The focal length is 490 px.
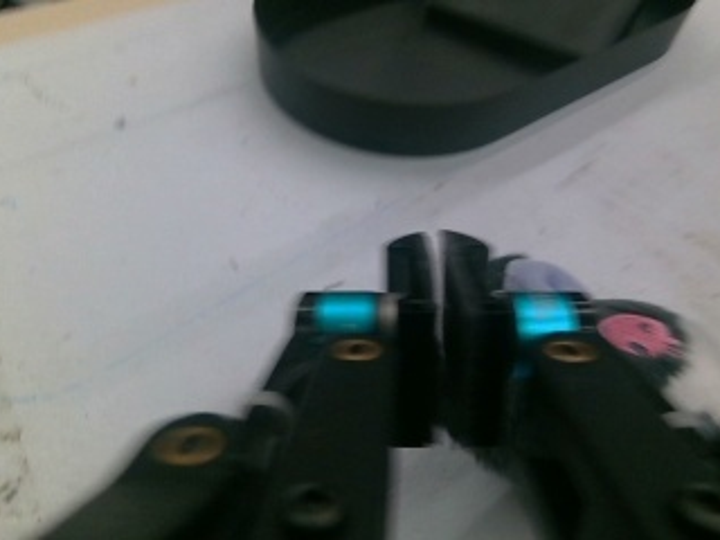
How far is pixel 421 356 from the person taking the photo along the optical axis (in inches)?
3.55

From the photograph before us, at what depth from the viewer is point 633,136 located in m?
0.247

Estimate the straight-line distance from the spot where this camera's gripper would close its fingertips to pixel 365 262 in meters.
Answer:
0.082

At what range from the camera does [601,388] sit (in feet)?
0.209

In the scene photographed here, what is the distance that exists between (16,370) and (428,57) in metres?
0.245

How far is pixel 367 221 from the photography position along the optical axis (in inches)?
8.07

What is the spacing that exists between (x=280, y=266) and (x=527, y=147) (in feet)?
0.448

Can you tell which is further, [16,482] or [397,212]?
[397,212]

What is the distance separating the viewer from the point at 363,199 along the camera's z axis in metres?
0.212

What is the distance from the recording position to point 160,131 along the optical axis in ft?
0.762

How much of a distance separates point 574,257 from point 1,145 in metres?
0.252

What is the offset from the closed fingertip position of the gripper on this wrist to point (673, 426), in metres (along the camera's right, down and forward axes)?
(0.022, 0.012, -0.055)

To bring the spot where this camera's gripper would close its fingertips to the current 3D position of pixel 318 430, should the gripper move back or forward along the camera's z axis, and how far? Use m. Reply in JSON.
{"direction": "back", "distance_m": 0.054}

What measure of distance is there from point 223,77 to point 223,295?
13.6 cm

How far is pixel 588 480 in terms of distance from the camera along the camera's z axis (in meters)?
0.054

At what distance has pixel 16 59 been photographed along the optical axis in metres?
0.260

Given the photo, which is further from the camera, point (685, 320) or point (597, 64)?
point (597, 64)

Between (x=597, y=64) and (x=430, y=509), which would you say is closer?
(x=430, y=509)

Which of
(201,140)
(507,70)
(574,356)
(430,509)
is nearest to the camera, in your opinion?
(574,356)

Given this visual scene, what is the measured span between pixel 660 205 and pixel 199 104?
0.742 ft

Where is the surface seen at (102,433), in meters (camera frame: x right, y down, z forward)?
(-0.078, 0.049, 0.152)

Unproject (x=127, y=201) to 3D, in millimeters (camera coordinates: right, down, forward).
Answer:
(-95, -28, 206)

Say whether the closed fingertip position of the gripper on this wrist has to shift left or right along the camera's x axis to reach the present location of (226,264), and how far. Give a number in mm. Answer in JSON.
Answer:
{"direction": "left", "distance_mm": 67}

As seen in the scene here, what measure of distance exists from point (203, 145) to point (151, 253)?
63 millimetres

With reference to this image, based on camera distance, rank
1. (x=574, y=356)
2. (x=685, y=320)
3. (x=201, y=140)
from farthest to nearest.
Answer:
(x=201, y=140)
(x=685, y=320)
(x=574, y=356)

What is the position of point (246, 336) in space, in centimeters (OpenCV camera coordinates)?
(-3.9, 2.3, 17.2)

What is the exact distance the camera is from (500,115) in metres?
0.222
